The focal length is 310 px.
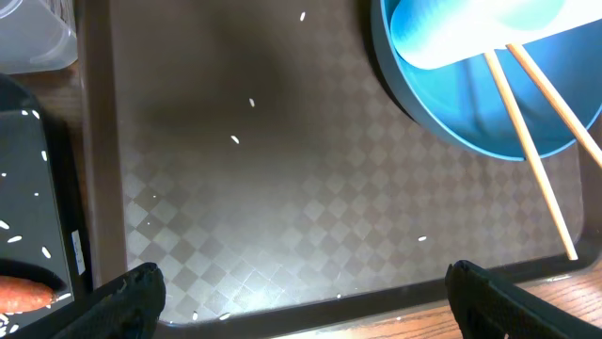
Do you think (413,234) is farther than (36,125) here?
Yes

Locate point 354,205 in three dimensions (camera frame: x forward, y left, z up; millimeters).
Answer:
(223, -37, -26)

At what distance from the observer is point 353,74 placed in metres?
0.226

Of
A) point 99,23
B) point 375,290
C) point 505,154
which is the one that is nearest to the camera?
point 99,23

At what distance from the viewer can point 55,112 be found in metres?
0.175

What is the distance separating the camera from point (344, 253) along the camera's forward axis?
0.221 metres

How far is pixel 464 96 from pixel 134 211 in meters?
0.258

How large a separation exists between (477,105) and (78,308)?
0.280 meters

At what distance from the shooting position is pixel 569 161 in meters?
0.279

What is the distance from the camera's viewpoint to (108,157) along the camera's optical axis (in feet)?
0.594

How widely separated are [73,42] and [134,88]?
0.037 m

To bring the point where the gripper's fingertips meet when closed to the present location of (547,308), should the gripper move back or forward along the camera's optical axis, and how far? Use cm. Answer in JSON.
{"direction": "back", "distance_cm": 3.0}

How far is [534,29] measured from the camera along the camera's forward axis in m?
0.164

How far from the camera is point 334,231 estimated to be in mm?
219

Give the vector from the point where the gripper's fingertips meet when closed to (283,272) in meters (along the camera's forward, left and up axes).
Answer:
(0.114, 0.012, -0.036)

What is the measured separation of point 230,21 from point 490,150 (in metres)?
0.201

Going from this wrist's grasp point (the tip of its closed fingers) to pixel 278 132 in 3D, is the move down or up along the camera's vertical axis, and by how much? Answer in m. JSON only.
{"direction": "up", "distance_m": 0.060}

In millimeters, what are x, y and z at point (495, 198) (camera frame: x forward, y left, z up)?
(256, -162, -24)

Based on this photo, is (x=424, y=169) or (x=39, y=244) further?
(x=424, y=169)

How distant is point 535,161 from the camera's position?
19.4 centimetres

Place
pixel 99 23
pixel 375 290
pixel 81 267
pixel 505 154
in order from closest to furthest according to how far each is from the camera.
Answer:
pixel 81 267 < pixel 99 23 < pixel 505 154 < pixel 375 290

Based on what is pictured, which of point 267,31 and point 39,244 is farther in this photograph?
point 267,31

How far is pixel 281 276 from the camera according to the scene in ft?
0.684

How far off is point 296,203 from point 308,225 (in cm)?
1.8

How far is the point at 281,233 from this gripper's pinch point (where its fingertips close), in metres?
0.115

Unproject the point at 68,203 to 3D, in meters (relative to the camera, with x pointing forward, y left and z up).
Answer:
(0.155, 0.121, -0.017)

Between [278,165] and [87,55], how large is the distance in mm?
131
